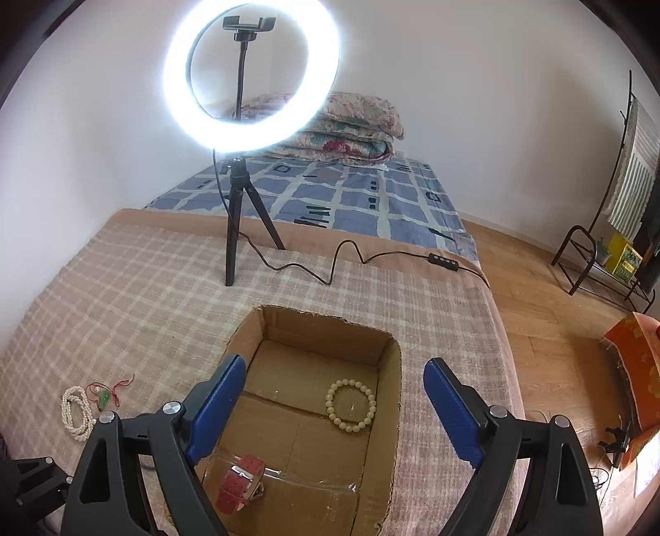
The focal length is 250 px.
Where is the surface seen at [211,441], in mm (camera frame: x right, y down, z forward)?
(-41, 53, 68)

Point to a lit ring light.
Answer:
(251, 74)

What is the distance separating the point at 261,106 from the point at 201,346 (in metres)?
0.99

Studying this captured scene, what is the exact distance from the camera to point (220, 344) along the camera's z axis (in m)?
0.31

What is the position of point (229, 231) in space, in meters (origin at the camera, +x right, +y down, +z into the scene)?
(-0.163, -0.089, 0.376)

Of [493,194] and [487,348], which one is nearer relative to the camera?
[487,348]

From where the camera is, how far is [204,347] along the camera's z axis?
30.2cm

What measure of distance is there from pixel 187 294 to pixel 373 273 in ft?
1.05

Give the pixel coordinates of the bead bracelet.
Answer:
(351, 405)

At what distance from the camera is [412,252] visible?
1.685 feet

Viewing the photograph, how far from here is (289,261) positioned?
0.45 m

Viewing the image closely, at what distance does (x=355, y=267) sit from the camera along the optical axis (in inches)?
17.97

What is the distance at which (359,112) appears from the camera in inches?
31.87

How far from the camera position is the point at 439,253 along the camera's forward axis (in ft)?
1.74

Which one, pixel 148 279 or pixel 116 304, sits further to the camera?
pixel 148 279

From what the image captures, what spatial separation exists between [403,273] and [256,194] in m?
0.29

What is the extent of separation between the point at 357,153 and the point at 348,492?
42.83 inches

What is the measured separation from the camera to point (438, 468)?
0.21m

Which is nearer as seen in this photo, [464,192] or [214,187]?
[214,187]
